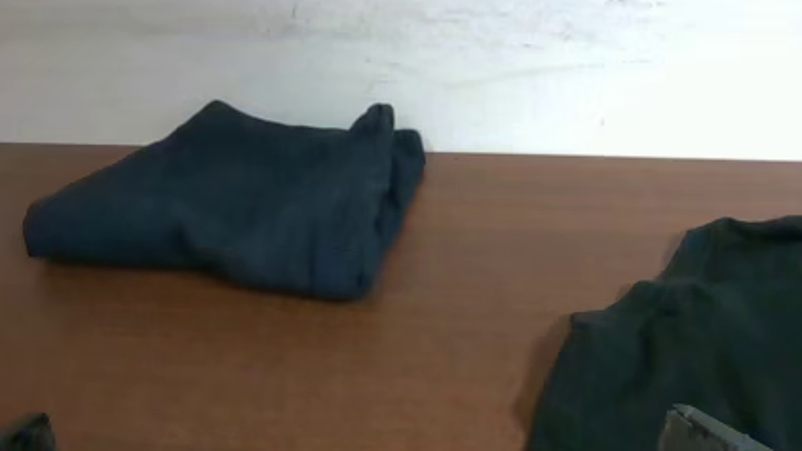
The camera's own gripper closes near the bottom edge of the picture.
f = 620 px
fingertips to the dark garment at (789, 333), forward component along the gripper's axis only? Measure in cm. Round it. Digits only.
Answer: 23
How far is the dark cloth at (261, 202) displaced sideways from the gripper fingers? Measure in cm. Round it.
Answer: left by 8
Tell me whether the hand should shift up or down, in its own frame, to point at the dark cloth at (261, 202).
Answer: down
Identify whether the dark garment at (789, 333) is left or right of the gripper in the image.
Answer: right
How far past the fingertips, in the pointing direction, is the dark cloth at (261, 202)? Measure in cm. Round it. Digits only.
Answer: 36
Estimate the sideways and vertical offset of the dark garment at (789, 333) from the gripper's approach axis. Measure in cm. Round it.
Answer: right by 25, down by 15
